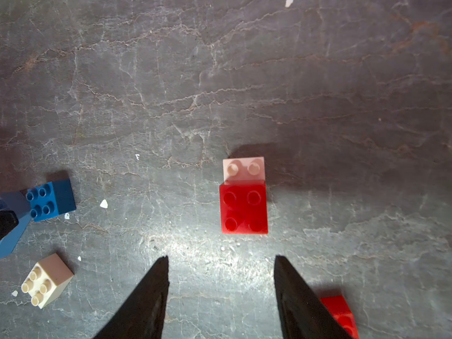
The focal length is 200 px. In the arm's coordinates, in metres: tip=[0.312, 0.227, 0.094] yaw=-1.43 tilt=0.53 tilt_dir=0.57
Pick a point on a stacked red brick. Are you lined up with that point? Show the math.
Stacked red brick: at (243, 208)
Spot straight below the gripper: (234, 237)
Gap right in the image ≈ 0.007 m
Gap up in the image ≈ 0.019 m
Image right, in the arm's axes = (cos(yaw), sin(yaw)) = (cos(-1.43), sin(-1.43)) = (0.140, -0.990)
Image up, in the arm's axes = (-sin(yaw), cos(yaw)) = (0.990, 0.140)
Move = gap right × image right + gap up × image up = 0.007 × (0.140, -0.990) + 0.019 × (0.990, 0.140) = (0.020, -0.004) m
Target = tip + move = (0.312, 0.227) + (0.020, -0.004) = (0.332, 0.223) m
Length of the move = √(0.020² + (-0.004)²) = 0.02040 m
Lined up (within 0.02 m)? 0.02040 ≥ 0.02, so no
